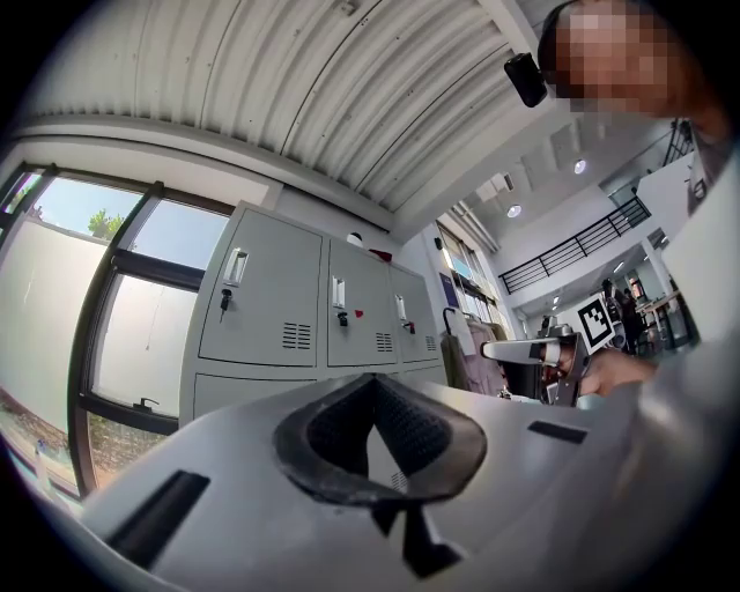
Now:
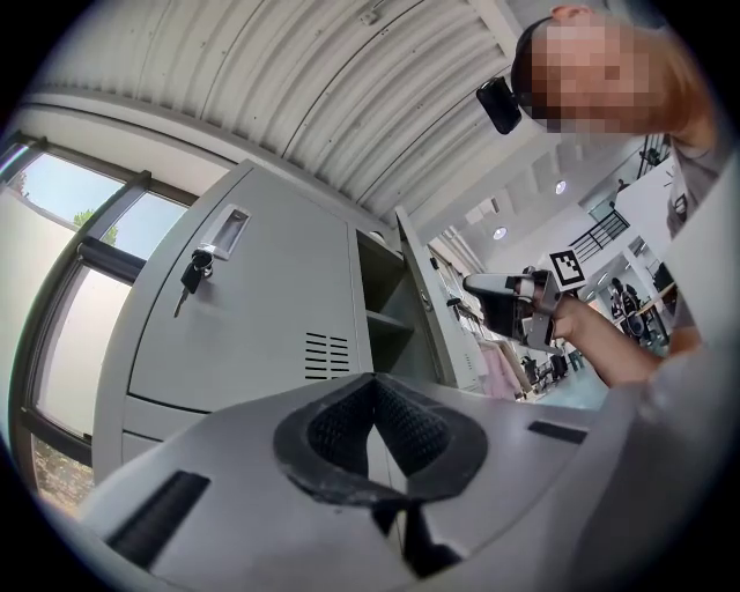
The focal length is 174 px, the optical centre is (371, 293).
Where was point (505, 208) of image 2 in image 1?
[521, 184]
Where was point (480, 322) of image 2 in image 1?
[488, 301]
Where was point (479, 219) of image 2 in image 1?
[492, 195]
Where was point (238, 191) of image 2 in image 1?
[239, 235]
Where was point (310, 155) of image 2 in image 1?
[306, 150]
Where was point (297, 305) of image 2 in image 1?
[280, 308]
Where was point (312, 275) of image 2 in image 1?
[290, 287]
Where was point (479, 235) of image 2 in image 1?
[493, 211]
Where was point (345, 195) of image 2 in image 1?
[343, 184]
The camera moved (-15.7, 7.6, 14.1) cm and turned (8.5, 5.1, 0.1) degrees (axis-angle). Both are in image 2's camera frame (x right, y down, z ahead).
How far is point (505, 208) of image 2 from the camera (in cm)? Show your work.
In image 1: (521, 184)
Lens distortion: too large to triangulate
Estimated depth ≈ 453.1 cm
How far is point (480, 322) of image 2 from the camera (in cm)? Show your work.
In image 1: (488, 301)
Lens distortion: too large to triangulate
Estimated depth ≈ 408.5 cm
